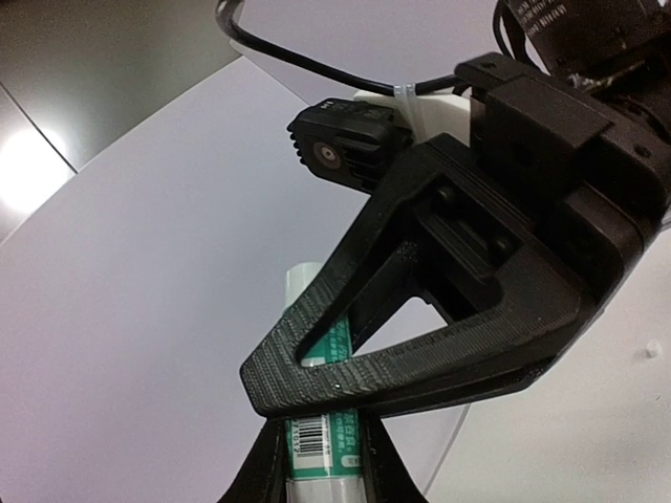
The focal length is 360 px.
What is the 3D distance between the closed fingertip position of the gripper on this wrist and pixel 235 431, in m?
0.509

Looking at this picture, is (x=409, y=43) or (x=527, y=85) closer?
(x=527, y=85)

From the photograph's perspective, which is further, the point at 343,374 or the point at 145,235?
the point at 145,235

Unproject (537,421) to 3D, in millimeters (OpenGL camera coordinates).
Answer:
(362, -301, -486)

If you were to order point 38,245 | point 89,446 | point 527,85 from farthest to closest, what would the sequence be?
1. point 38,245
2. point 89,446
3. point 527,85

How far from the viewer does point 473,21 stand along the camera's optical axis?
0.491m

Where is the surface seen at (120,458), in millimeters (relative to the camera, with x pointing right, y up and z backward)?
(-325, -336, -430)

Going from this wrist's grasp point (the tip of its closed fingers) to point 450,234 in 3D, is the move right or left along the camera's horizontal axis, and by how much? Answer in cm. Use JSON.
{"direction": "right", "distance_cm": 3.0}

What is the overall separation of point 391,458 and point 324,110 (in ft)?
0.429

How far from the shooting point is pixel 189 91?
73.4cm

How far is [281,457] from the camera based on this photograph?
0.074 metres

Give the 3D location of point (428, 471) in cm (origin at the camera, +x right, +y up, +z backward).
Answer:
(20.6, -45.2, -59.9)

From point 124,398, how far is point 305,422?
1.784 feet

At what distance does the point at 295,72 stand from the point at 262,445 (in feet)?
2.786

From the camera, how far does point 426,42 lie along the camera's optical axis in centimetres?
56.6

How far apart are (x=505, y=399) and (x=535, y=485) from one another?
213mm

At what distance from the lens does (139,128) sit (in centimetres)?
65.6

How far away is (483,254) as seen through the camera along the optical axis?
7.6 centimetres

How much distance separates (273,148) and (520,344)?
746 mm

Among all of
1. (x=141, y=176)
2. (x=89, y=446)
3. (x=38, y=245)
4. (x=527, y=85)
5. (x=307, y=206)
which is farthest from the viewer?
(x=307, y=206)

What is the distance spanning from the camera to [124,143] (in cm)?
63.2

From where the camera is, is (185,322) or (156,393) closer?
(156,393)

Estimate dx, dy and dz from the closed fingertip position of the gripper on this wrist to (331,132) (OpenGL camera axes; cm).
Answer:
(0.3, 9.9, -4.9)

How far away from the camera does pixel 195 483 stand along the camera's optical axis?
45.7 centimetres

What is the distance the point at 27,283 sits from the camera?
469mm

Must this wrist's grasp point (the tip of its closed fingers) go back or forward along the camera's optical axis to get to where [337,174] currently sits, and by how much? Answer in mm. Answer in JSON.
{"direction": "forward", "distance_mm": 69}

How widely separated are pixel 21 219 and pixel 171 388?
0.464 meters
